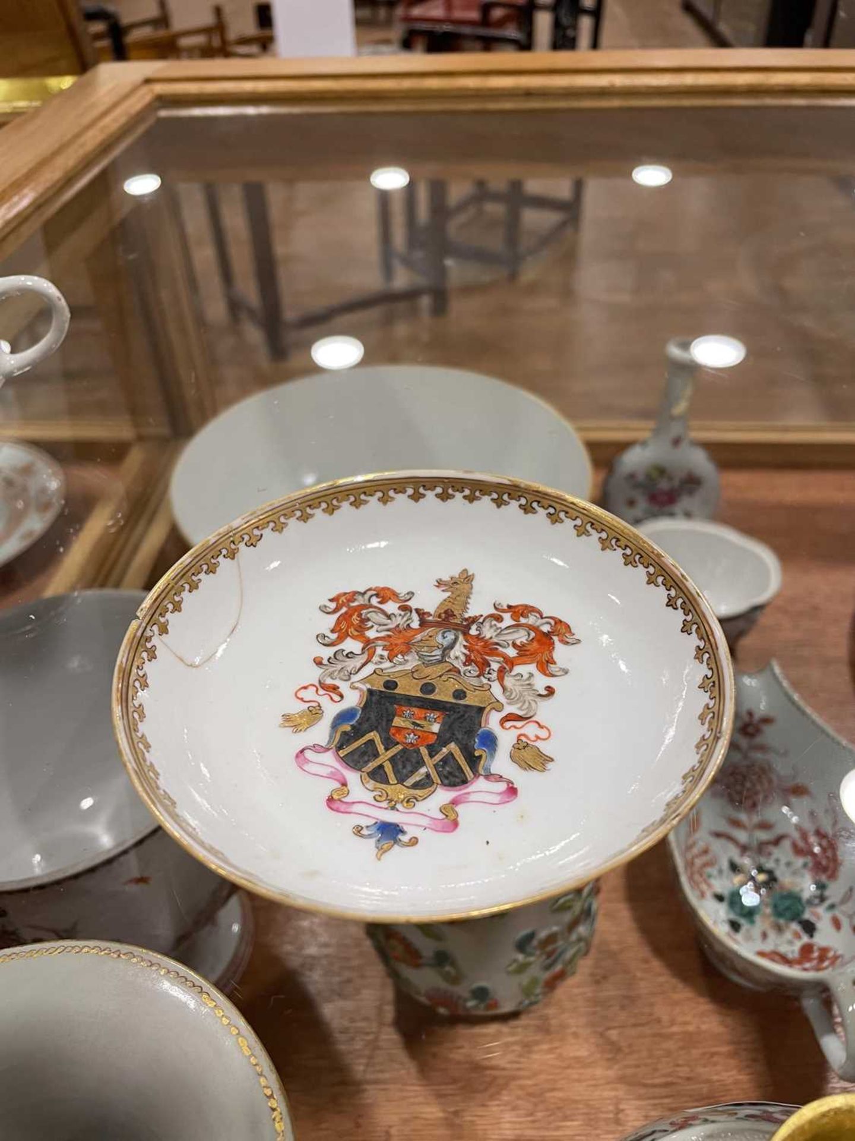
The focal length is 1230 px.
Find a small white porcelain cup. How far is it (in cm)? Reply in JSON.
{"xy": [722, 569], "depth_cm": 48.7}
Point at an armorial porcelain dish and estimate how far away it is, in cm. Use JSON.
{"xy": [423, 696], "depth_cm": 31.7}
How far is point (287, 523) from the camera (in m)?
0.34
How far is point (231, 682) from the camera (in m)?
0.31
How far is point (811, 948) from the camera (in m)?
0.37
